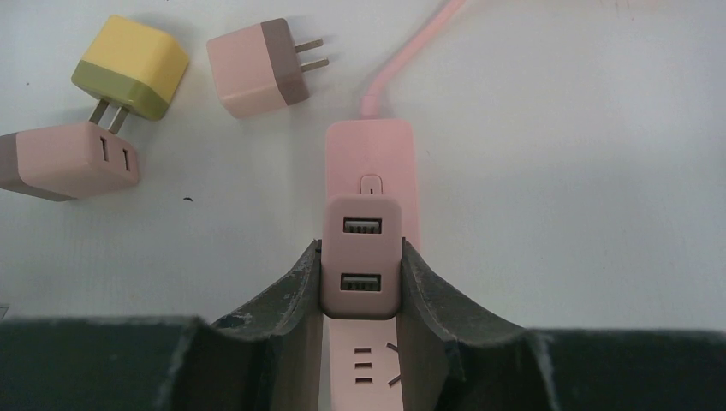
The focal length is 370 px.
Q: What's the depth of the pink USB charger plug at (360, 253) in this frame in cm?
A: 11.7cm from the camera.
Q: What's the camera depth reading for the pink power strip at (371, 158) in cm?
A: It's about 18.0cm away.
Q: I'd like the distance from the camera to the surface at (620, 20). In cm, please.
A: I'd say 22.3cm.
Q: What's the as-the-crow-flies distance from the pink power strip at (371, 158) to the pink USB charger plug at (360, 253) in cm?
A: The distance is about 7.4cm.
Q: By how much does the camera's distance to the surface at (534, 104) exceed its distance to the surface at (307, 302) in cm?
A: 12.6cm.
